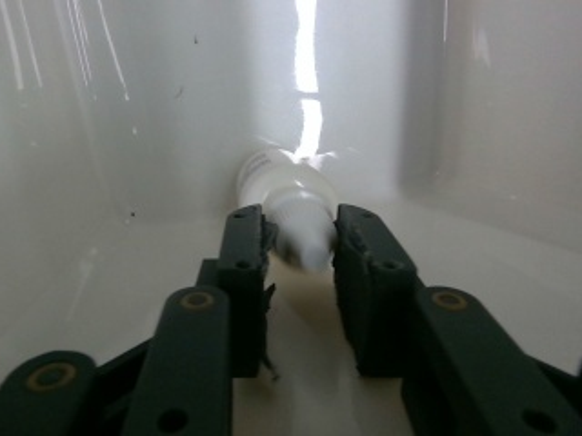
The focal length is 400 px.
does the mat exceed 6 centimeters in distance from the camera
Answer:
not in this picture
Checking: how far is the small white bottle from my camera right now, in centimetres?
Answer:
12.2 centimeters
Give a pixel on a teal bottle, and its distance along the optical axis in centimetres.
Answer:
not visible
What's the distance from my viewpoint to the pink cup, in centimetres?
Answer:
no pink cup visible
